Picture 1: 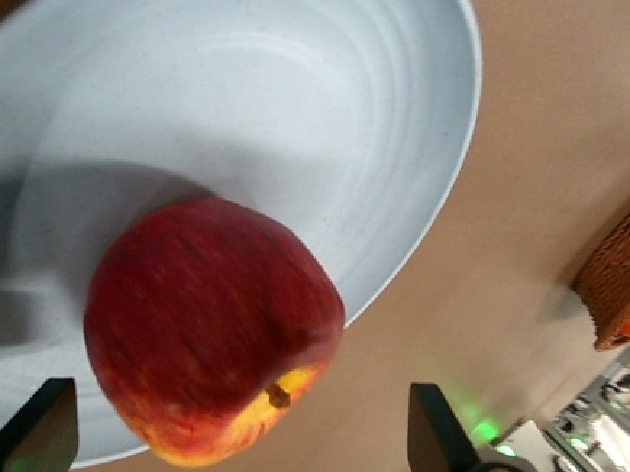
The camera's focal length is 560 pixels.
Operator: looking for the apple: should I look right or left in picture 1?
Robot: Left.
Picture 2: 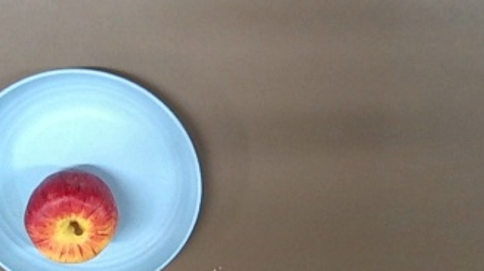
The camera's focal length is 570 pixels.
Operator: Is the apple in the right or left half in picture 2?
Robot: Left.
